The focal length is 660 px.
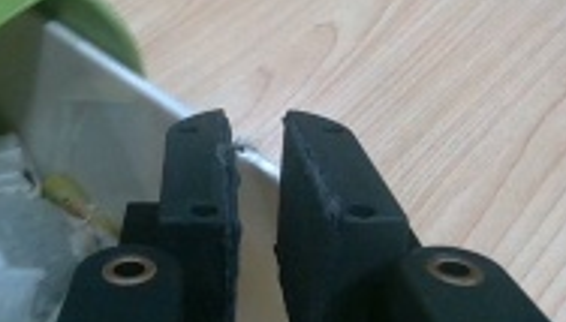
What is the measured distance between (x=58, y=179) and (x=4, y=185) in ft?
0.05

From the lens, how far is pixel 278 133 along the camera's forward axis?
0.879 ft

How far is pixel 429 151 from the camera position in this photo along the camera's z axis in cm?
27.0

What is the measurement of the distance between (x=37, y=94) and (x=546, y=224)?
0.628ft

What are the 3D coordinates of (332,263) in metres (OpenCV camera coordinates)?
(0.006, 0.012, 0.081)

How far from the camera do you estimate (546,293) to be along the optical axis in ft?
0.79

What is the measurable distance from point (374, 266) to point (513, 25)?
265 millimetres

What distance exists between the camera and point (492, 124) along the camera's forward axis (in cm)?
28.2

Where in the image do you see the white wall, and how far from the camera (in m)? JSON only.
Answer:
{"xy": [112, 109], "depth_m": 0.131}

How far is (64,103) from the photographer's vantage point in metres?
0.14

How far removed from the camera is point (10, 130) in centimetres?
17.8

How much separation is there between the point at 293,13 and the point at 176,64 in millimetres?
63

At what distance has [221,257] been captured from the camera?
79 mm

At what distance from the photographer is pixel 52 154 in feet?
0.56

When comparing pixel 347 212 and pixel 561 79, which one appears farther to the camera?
pixel 561 79

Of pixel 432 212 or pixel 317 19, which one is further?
pixel 317 19

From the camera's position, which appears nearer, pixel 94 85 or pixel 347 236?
pixel 347 236

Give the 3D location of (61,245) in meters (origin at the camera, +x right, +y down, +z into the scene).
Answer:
(-0.061, 0.023, 0.172)
